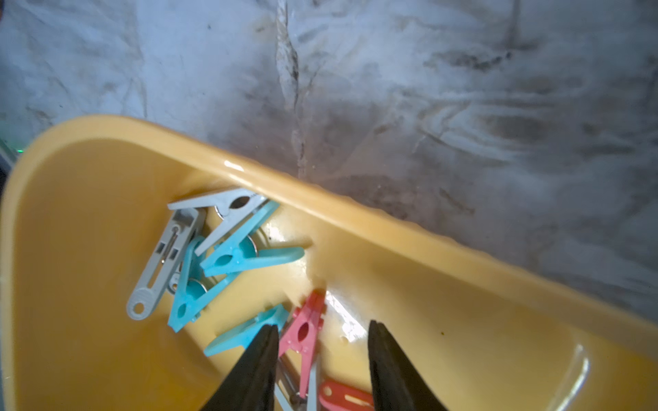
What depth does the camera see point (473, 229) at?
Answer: 10.9 cm.
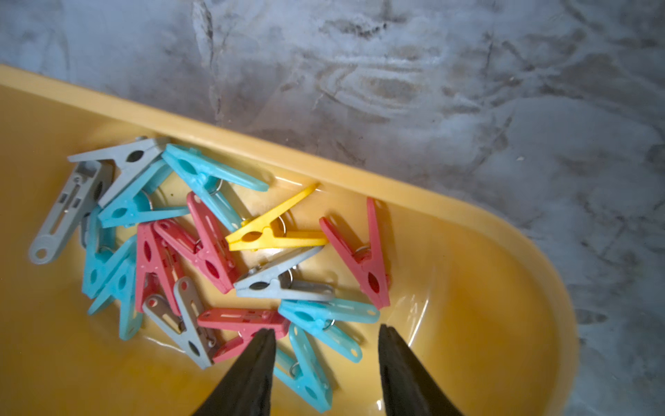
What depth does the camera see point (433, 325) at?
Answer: 13.5 cm.
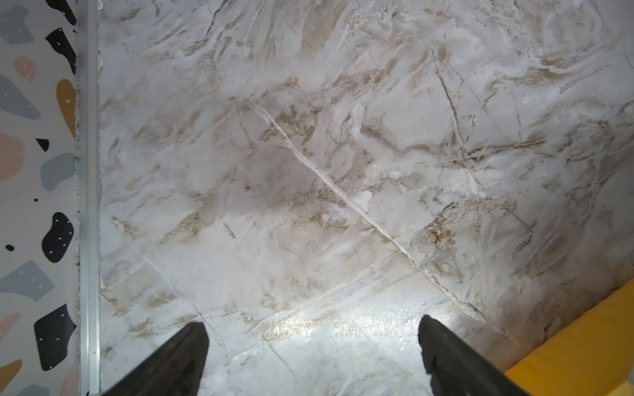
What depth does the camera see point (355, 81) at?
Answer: 21.3 cm.
